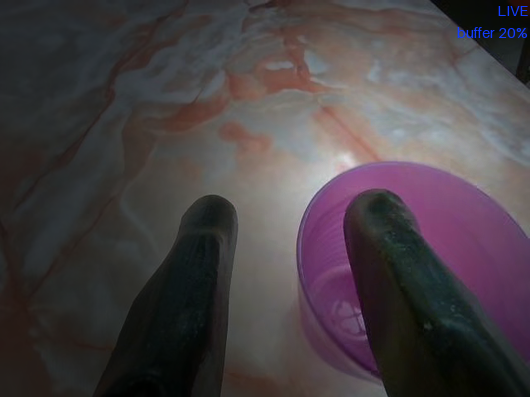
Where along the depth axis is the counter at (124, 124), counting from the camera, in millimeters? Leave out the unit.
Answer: 262
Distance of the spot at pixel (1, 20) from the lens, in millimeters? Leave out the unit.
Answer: 345
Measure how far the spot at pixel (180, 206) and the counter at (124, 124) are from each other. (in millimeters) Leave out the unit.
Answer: 93
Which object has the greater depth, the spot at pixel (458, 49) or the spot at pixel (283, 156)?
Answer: spot at pixel (458, 49)
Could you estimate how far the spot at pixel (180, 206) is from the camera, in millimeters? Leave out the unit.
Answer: 221
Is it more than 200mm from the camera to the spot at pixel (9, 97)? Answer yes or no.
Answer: yes
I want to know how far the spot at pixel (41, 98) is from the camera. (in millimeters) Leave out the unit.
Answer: 279
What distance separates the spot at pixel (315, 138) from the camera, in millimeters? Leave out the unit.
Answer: 255
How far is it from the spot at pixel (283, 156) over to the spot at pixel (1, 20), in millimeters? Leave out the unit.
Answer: 338
